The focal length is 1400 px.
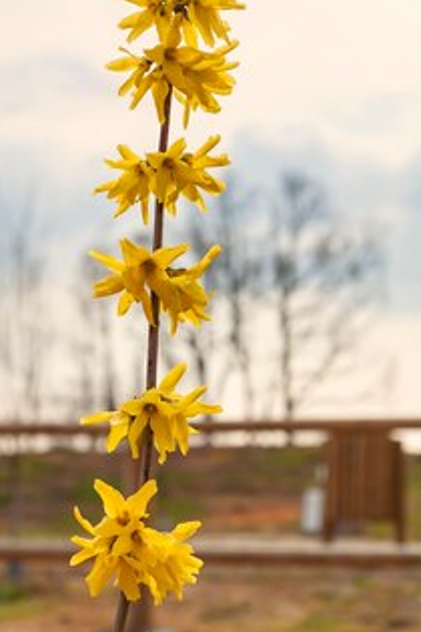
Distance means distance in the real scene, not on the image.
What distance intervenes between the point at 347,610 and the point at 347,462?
905 millimetres

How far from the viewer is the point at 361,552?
7.00 meters

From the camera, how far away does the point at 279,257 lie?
22.8 meters

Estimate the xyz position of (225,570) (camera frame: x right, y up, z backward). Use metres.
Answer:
(0.13, -2.15, -11.80)

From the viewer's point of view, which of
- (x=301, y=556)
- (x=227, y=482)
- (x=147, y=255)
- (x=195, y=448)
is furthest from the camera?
(x=227, y=482)

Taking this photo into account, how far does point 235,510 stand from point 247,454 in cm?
147

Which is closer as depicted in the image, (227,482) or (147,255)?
(147,255)

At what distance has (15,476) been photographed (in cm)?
1288

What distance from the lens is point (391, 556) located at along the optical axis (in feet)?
22.9

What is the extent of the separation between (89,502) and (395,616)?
8.60m

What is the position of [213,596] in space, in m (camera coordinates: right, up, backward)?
(0.02, -1.90, -9.45)

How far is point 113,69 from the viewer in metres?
1.72

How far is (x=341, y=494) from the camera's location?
866 cm

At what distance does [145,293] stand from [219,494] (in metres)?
13.0

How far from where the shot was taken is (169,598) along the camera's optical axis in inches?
349

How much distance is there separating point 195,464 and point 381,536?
1.97m

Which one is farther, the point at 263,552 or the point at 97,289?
the point at 263,552

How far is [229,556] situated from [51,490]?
9.34 metres

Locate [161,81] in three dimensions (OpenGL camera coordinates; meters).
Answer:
(-0.06, 0.29, -1.71)

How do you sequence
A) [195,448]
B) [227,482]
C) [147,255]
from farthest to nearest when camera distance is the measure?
[227,482], [195,448], [147,255]

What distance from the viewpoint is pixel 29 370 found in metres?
17.8

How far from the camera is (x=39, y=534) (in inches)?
645
